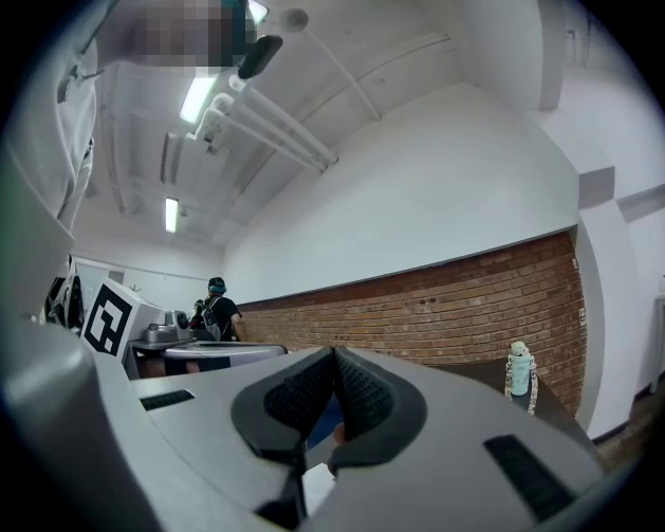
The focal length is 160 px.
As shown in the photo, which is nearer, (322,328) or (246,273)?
(322,328)

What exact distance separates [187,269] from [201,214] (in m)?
1.630

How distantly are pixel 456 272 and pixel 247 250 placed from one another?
129.39 inches

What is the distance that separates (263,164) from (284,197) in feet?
1.944

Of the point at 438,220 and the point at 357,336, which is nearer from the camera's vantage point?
the point at 438,220

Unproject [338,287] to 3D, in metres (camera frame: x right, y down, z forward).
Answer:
(0.066, 0.219, 1.631)

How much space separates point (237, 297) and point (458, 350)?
357.6 cm

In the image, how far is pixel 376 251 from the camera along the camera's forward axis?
126.7 centimetres

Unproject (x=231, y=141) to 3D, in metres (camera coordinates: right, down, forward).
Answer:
(-1.419, -1.753, 1.675)

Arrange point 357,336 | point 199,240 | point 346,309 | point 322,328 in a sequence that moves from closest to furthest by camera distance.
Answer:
point 357,336
point 346,309
point 322,328
point 199,240

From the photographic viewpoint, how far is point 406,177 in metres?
1.178

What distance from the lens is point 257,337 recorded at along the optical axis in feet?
8.462

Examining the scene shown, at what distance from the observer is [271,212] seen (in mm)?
2571

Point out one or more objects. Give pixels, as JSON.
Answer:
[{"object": "bottle", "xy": [519, 370]}]

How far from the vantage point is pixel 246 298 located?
2674 mm

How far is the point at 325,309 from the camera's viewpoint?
1701 mm

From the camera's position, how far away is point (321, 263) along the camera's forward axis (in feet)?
5.344

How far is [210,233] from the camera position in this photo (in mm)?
3490
